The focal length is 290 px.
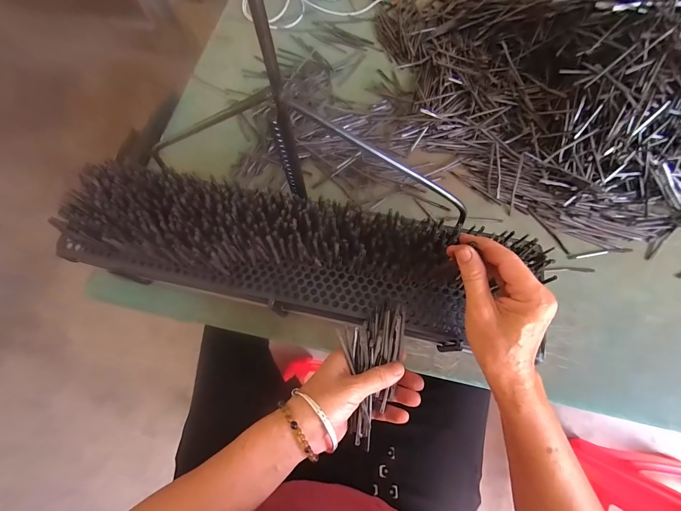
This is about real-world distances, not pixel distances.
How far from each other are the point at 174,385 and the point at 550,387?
0.991 m

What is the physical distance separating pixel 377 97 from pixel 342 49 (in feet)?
0.480

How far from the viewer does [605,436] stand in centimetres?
86.9

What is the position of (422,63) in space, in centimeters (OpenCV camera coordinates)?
(15.8, -36.8, 55.4)

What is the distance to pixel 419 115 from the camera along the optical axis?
518mm

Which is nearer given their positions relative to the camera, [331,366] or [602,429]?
[331,366]

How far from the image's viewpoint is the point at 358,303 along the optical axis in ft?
1.100

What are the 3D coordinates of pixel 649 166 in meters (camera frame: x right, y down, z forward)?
(0.467, -0.134, 0.434)

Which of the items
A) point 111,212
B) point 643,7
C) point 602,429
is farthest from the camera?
point 602,429

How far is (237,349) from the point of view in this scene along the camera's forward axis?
0.561m

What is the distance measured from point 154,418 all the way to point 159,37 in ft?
5.475

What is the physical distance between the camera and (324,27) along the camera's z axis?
0.615 meters

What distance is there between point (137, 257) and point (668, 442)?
5.578 feet

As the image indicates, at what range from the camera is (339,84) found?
56.4cm

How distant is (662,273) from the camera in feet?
1.395

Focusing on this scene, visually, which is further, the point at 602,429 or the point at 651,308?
the point at 602,429

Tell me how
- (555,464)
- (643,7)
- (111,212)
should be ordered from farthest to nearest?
(643,7) → (111,212) → (555,464)

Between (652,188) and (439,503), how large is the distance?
0.561 meters

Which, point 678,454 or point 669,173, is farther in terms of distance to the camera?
point 678,454

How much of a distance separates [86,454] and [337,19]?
135.4 cm

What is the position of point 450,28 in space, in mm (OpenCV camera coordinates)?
(218, -451, 571)

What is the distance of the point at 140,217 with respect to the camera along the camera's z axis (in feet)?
1.132

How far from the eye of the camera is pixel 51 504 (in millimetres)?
842
